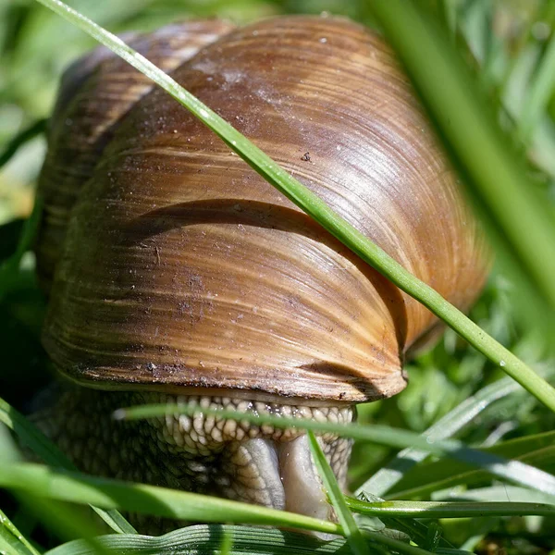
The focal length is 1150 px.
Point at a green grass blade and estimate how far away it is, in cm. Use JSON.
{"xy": [449, 509], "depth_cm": 8.6}
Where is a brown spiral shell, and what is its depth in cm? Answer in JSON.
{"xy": [242, 242], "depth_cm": 9.3}
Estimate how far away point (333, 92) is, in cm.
9.9
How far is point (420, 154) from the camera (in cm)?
9.8
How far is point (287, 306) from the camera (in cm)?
9.2
